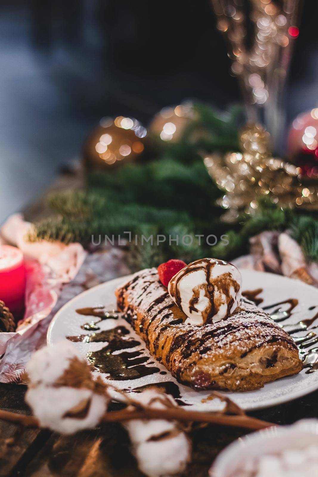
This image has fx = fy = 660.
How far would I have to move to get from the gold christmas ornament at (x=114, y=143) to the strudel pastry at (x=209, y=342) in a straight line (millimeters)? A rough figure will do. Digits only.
440
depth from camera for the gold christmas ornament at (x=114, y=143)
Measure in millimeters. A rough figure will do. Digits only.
791
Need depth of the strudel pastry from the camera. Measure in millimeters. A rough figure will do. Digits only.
396
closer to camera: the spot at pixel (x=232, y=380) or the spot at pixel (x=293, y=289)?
spot at pixel (x=232, y=380)
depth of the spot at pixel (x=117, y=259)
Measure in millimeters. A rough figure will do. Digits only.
545
